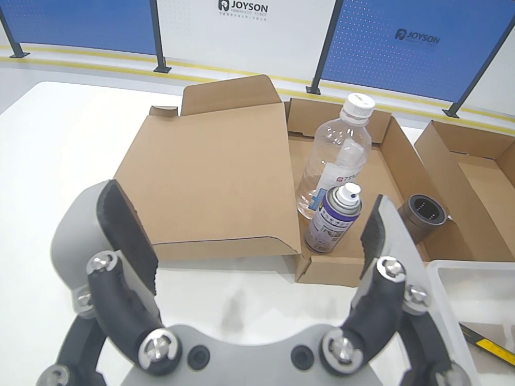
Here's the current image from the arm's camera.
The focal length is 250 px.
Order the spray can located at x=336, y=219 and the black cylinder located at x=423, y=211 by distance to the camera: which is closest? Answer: spray can
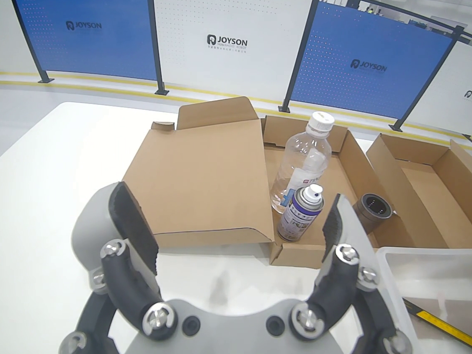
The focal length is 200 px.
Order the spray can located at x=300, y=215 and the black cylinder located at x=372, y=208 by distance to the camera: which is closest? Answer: spray can
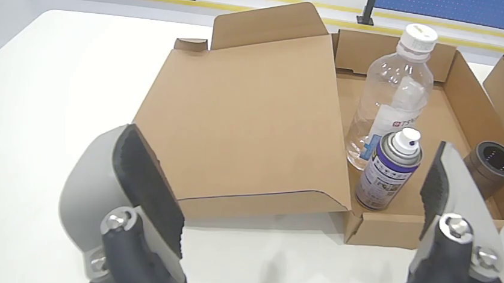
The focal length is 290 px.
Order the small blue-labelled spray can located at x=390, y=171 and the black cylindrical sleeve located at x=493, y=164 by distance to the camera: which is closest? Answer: small blue-labelled spray can
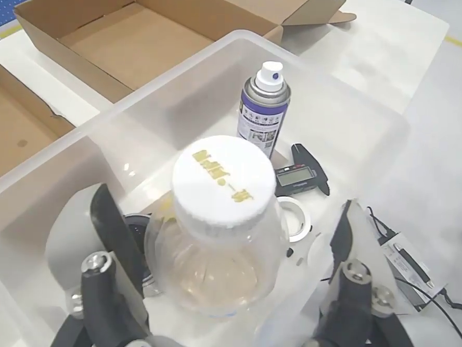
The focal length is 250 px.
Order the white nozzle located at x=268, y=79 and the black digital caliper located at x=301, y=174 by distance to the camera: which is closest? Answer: white nozzle
